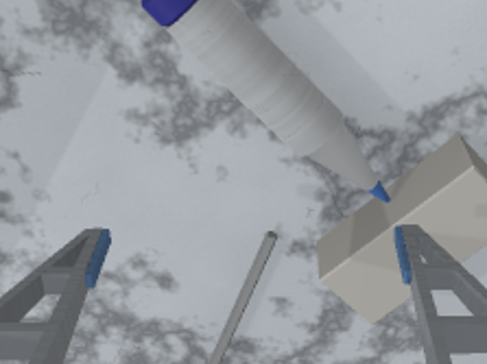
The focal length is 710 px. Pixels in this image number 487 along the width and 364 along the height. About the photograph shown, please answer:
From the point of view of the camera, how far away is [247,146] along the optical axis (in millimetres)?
204

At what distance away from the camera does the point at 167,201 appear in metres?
0.215

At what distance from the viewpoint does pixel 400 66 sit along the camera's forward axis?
189mm

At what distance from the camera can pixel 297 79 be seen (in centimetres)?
17.9

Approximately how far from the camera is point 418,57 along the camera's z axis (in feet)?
0.614

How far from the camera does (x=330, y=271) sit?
0.661ft

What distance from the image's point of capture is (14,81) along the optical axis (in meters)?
0.198
